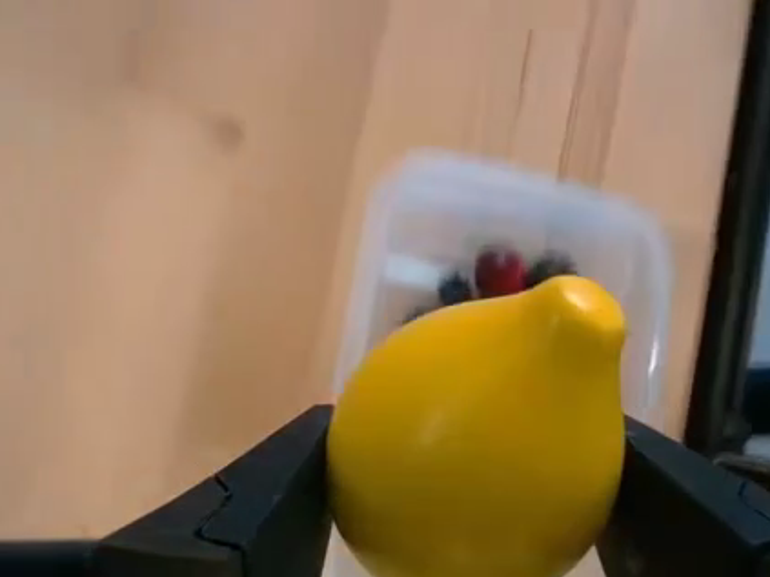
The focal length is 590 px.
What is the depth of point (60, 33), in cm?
22.6
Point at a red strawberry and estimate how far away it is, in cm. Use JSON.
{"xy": [501, 270], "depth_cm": 26.0}
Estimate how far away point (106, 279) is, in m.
0.23
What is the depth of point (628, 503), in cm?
8.5
